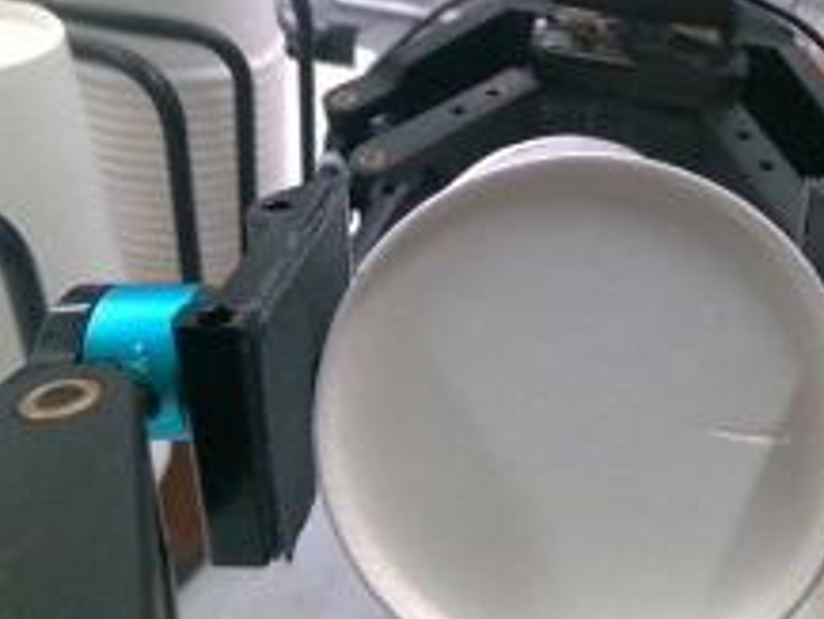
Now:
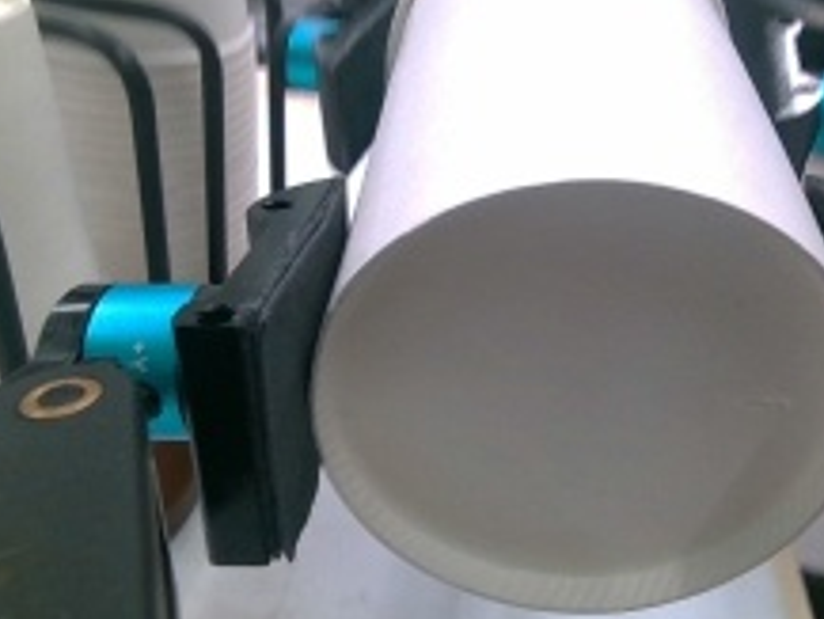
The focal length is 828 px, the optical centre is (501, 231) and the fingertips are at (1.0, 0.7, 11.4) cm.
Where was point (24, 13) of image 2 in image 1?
[57, 46]
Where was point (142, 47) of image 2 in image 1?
[172, 65]
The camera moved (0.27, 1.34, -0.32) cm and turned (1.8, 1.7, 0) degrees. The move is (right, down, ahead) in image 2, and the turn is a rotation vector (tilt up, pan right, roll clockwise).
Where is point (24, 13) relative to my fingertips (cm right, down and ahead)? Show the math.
Match in image 1: (57, 46)
Lens distortion: small
With the camera's turn undone = (57, 46) rotated by (-1.8, -1.7, 0) degrees = (28, 70)
Disparity in y = 70 - 13 = 57 px
Pixels from centre = 70 - 231 = -161 px
Depth = (focal length * move down - pixels from centre * move ahead) / disparity = (828 * 1.34 - (-161) * (-0.32)) / 57 = (1109.52 - 51.52) / 57 = 1058 / 57 = 18.6 cm
Right of the camera = (x - centre x) * depth / focal length = (24 - 501) * 18.6 / 828 = -10.7 cm
Down from the camera = (y - centre y) * depth / focal length = (13 - 231) * 18.6 / 828 = -4.9 cm
From the fingertips = (right, down, depth) - fingertips = (-10.7, -4.9, 18.6) - (1.0, 0.7, 11.4) = (-11.7, -5.6, 7.2) cm
Between the fingers? no
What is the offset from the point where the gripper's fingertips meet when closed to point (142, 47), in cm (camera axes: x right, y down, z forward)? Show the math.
Match in image 1: (172, 65)
Lens distortion: small
With the camera's turn undone = (172, 65) rotated by (-1.8, -1.7, 0) degrees = (145, 90)
Disparity in y = 90 - 47 = 43 px
Pixels from centre = 90 - 231 = -141 px
Depth = (focal length * move down - pixels from centre * move ahead) / disparity = (828 * 1.34 - (-141) * (-0.32)) / 43 = (1109.52 - 45.12) / 43 = 1064.4 / 43 = 24.8 cm
Right of the camera = (x - centre x) * depth / focal length = (142 - 501) * 24.8 / 828 = -10.8 cm
Down from the camera = (y - centre y) * depth / focal length = (47 - 231) * 24.8 / 828 = -5.5 cm
From the fingertips = (right, down, depth) - fingertips = (-10.8, -5.5, 24.8) - (1.0, 0.7, 11.4) = (-11.8, -6.2, 13.4) cm
Between the fingers? no
